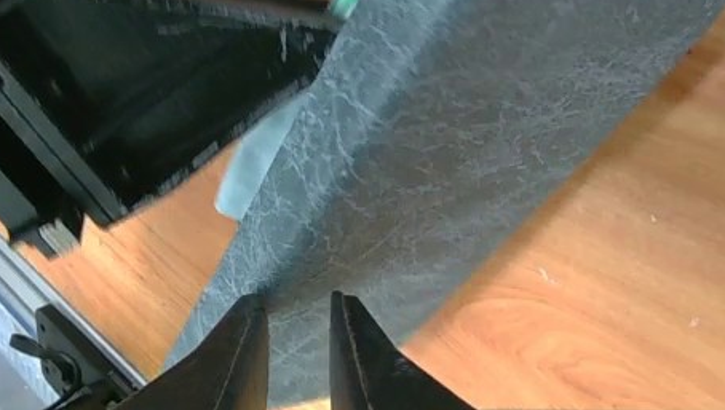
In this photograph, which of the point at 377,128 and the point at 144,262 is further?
the point at 144,262

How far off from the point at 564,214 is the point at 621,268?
2.0 centimetres

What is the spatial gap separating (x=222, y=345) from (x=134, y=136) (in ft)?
0.303

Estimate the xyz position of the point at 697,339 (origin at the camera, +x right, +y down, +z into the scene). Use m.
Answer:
(0.082, 0.033, 0.176)

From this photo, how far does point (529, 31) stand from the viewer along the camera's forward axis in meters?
0.112

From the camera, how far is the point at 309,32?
0.186 m

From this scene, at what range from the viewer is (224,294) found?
0.497 feet

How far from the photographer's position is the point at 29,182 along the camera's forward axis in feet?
0.549

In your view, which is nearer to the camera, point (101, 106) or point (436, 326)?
point (101, 106)

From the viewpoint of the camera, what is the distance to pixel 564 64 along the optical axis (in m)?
0.124

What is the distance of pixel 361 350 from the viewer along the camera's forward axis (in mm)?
106

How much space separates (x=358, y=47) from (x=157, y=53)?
0.079 m

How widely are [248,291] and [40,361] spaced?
0.381 meters

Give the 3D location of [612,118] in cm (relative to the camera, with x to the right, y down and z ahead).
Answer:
(5.2, -1.8, 14.9)

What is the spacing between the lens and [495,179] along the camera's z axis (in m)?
0.147

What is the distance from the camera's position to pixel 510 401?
22.0 cm

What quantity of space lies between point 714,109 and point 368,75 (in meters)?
0.087

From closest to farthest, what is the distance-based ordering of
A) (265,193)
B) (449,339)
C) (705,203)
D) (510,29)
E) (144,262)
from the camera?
(510,29) < (265,193) < (705,203) < (449,339) < (144,262)

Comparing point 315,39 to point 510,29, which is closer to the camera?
point 510,29

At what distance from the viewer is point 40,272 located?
438 millimetres

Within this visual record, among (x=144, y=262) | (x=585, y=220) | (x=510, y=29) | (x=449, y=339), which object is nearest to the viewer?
(x=510, y=29)

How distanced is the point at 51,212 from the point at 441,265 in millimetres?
100

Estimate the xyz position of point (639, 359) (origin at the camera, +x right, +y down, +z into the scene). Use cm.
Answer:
(7.3, 4.1, 18.7)
